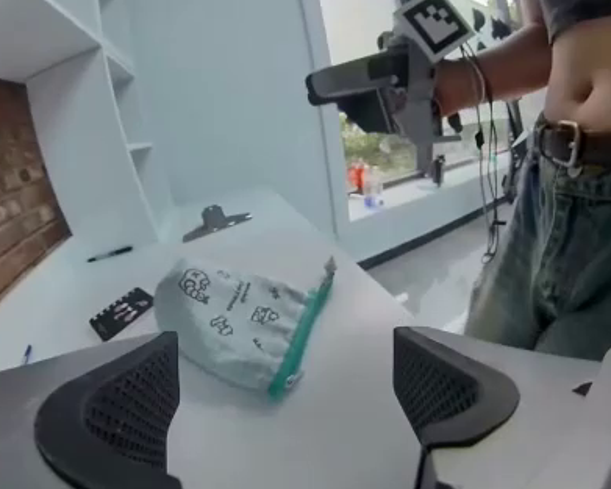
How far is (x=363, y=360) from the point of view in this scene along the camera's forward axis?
8.94 inches

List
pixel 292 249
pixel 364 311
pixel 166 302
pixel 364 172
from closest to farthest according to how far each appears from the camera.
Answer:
pixel 166 302 → pixel 364 311 → pixel 292 249 → pixel 364 172

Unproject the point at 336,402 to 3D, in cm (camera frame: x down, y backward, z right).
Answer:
(14.0, -19.3, 2.9)

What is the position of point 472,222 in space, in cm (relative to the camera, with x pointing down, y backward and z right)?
(-16.5, -190.2, 149.7)

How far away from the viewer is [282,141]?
1010 mm

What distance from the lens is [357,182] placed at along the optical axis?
1640 millimetres

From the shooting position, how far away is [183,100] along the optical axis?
2.464 feet

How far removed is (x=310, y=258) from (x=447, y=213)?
1750mm

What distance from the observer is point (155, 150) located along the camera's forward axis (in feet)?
2.29

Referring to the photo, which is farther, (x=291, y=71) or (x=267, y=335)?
(x=291, y=71)

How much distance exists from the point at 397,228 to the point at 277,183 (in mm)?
918

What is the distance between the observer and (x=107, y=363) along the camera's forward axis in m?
0.05

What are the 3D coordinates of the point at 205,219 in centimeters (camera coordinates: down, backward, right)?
(-6.1, -56.7, -25.5)

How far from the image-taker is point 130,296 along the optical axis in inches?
13.32

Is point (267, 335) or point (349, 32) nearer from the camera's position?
point (267, 335)

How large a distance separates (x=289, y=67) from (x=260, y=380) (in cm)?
115.1

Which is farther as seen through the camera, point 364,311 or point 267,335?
point 364,311

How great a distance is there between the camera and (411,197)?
1531 mm

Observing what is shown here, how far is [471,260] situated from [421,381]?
1.83 metres

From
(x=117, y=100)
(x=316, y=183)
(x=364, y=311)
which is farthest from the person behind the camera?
(x=316, y=183)

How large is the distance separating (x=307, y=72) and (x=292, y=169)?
47.3 centimetres

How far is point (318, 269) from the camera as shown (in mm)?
366

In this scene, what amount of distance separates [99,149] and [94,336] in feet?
1.41
